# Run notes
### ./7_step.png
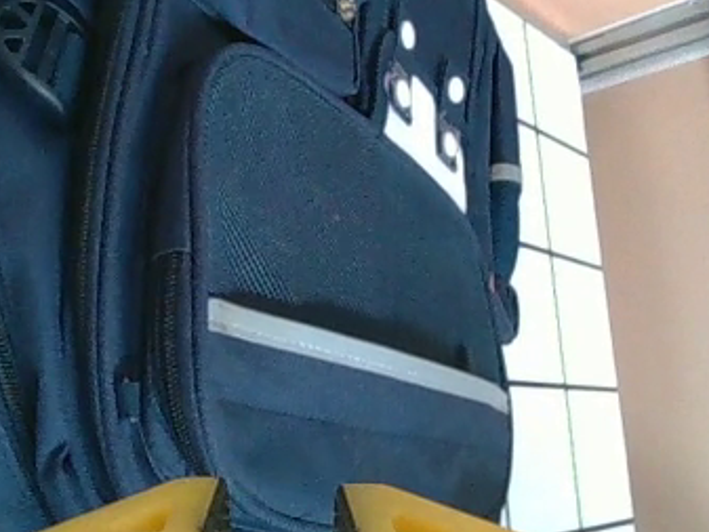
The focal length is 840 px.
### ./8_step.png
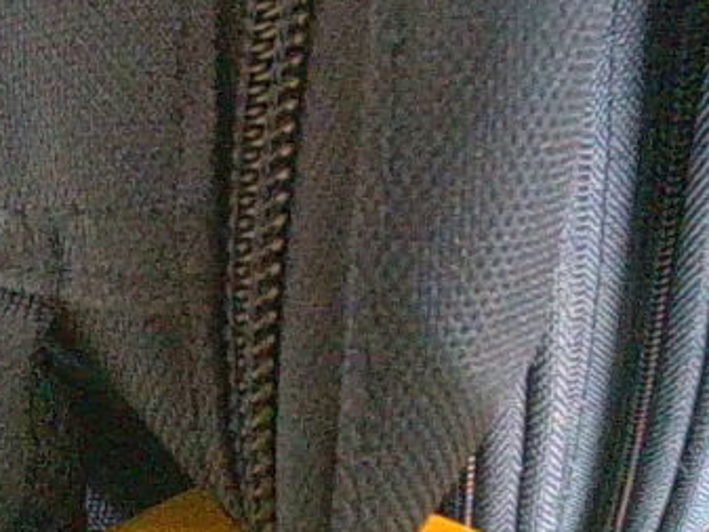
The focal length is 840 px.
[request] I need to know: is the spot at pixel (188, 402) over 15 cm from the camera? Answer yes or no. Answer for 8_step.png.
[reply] no
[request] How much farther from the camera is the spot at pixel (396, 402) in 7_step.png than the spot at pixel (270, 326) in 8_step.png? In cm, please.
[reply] 24.1
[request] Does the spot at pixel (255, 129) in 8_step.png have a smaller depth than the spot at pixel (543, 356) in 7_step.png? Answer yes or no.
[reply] yes
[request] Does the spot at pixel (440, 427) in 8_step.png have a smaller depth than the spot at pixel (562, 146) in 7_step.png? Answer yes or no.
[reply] yes
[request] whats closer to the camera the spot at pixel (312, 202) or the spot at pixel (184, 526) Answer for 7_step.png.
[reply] spot at pixel (184, 526)
